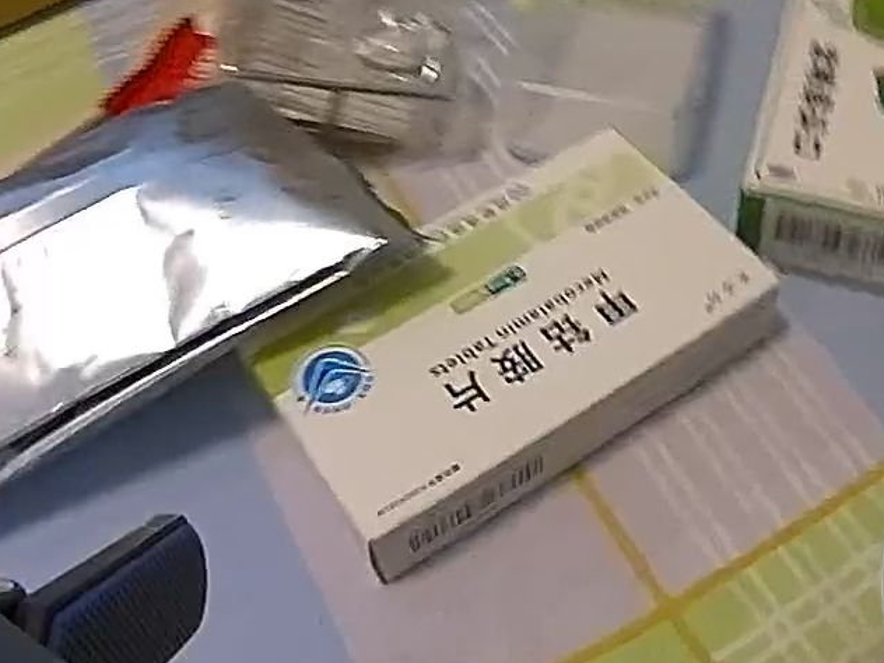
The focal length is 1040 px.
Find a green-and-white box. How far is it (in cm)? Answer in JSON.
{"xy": [855, 123], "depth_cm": 28.6}
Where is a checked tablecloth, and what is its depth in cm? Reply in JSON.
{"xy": [679, 502], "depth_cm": 24.8}
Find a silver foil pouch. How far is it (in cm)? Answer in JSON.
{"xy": [80, 291], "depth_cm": 23.8}
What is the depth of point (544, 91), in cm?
34.2
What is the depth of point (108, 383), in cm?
23.1
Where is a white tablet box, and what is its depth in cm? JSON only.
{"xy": [535, 343], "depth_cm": 24.8}
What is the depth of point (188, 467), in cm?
25.5
